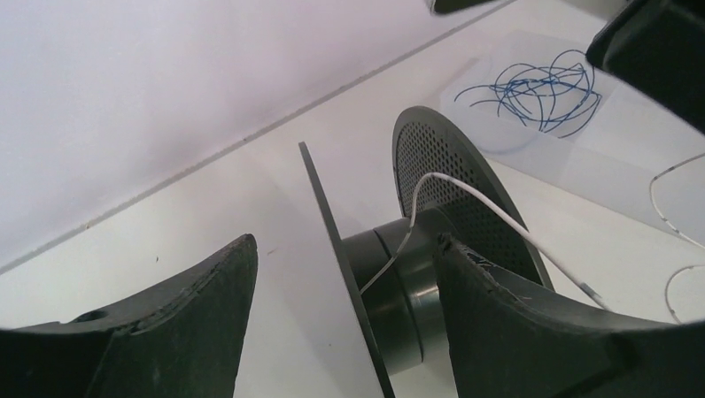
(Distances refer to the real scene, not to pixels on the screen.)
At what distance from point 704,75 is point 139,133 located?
48.9 centimetres

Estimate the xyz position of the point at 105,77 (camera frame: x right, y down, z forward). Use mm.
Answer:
(-257, -127, 391)

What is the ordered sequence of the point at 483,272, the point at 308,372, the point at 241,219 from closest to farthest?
the point at 483,272, the point at 308,372, the point at 241,219

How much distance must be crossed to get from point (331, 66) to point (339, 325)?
37.4 centimetres

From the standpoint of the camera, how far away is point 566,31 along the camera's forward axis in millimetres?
566

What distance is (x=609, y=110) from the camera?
1.425 ft

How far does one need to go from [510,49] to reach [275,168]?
13.37 inches

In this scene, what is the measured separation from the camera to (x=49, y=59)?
0.36 metres

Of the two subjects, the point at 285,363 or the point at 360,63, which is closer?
the point at 285,363

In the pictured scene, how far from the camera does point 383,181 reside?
42.0 centimetres

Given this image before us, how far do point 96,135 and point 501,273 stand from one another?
46.1 centimetres

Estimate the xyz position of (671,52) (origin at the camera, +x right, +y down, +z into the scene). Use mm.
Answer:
(68, -31, 81)

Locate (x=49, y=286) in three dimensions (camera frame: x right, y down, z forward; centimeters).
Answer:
(-31.7, 9.1, 39.1)

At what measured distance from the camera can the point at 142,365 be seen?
2.63 inches

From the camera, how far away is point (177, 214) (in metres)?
0.43

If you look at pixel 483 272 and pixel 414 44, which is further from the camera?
pixel 414 44

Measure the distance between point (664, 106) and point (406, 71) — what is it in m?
0.50

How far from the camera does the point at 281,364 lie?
30.5 centimetres

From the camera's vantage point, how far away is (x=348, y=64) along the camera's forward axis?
0.56 m

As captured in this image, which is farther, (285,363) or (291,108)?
(291,108)

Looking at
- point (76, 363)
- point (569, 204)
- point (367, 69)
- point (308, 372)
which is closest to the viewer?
point (76, 363)

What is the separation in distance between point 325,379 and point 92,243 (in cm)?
31.4

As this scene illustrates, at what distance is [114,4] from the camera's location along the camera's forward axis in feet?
1.19
